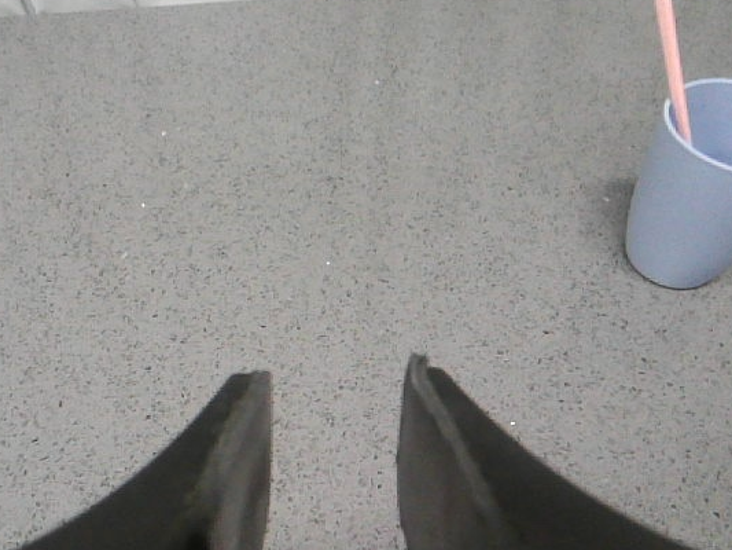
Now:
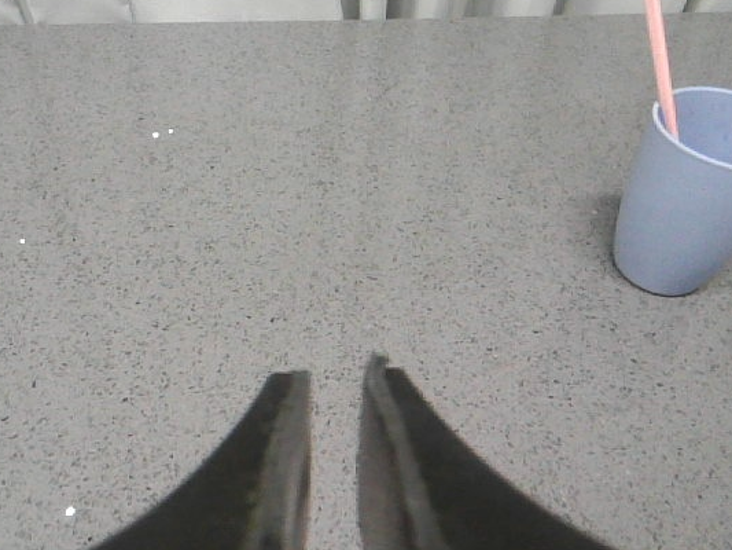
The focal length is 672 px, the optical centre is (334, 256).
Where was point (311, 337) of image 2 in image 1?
[324, 345]
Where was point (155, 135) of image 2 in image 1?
[164, 133]
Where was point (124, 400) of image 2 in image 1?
[147, 417]
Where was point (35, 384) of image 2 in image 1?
[61, 403]
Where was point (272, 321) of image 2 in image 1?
[286, 329]
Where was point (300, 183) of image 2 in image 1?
[309, 180]
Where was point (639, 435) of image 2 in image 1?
[647, 437]
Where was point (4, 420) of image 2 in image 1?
[34, 441]
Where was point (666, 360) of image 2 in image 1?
[677, 358]
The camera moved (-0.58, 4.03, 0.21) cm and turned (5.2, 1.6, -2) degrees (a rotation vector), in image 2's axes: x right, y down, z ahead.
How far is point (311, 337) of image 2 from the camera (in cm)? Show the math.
In image 1: (324, 345)
Lens distortion: small
With the camera's turn undone = (324, 345) rotated by (-5.2, -1.6, 2) degrees = (301, 407)
Parallax in y = 407 − 337 = 70 px
Pixels from centre = 407 − 256 = 151 px
Depth = (focal length × move down − pixels from centre × move ahead) / parallax = (672 × 4.03 − 151 × 0.21) / 70 = (2708.16 − 31.71) / 70 = 2676.45 / 70 = 38.2 cm
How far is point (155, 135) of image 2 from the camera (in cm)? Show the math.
In image 1: (164, 133)
Lens distortion: small
With the camera's turn undone = (164, 133) rotated by (-5.2, -1.6, 2) degrees = (150, 188)
Parallax in y = 188 − 135 = 53 px
Pixels from centre = 188 − 256 = -68 px
Depth = (focal length × move down − pixels from centre × move ahead) / parallax = (672 × 4.03 − (-68) × 0.21) / 53 = (2708.16 − (-14.28)) / 53 = 2722.44 / 53 = 51.4 cm
